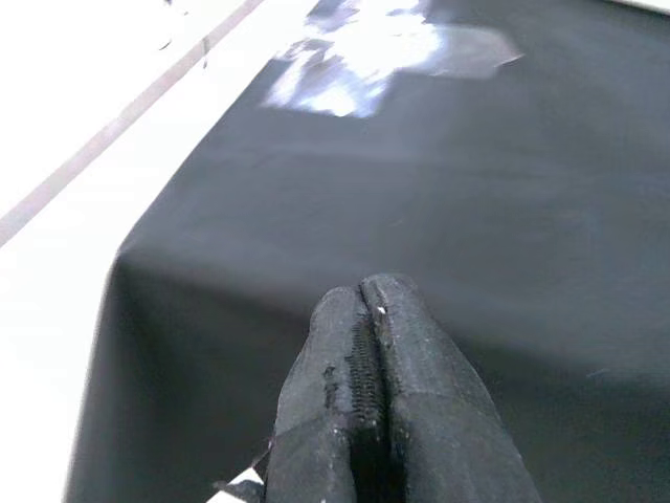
The image puts pixel (338,315) at a depth of seven centimetres.
Of pixel (401,281) and pixel (370,381), the camera is closer to pixel (370,381).
Pixel (348,362) is at a depth of six centimetres.
